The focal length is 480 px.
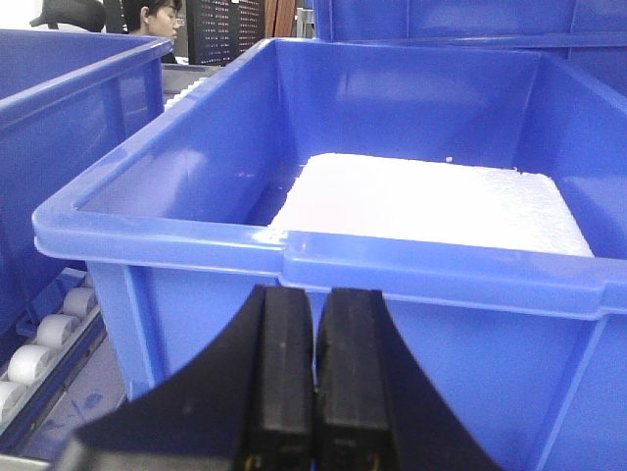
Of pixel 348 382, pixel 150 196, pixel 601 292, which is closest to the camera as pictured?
pixel 348 382

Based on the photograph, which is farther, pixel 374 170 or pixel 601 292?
pixel 374 170

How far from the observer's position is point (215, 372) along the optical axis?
81mm

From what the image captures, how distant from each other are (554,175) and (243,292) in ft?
1.337

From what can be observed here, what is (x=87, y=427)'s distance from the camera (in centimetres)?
6.2

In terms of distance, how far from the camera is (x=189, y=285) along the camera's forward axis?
0.220 m

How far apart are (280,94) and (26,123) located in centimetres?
33.6

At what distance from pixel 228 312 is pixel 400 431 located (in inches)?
6.62

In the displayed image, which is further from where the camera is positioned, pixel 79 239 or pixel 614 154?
pixel 614 154

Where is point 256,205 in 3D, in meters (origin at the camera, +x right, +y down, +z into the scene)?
(-0.054, -0.010, 0.563)

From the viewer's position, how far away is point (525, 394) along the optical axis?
0.232 meters

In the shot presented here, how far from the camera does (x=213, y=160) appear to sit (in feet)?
1.296

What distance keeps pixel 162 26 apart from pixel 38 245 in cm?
203.2

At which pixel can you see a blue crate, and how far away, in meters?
(323, 266), 0.180 meters

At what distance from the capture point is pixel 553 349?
0.700 ft

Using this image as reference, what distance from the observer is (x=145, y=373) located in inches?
10.32

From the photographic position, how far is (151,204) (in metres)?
0.289

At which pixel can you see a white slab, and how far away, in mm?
(431, 201), 429 mm

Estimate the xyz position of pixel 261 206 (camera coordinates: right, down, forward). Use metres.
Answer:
(-0.048, -0.008, 0.565)
